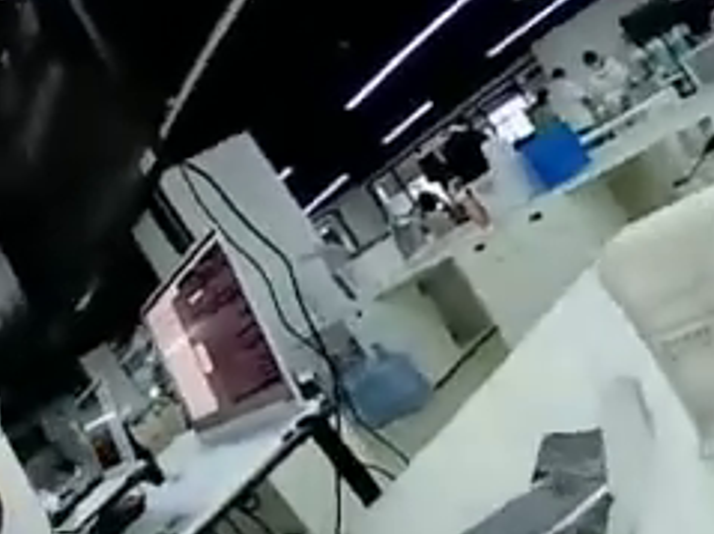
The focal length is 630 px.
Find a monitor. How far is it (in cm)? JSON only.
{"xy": [201, 320], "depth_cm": 81.1}
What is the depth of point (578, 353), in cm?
75.5
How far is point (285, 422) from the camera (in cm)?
73.2
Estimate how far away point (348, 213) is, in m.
5.638
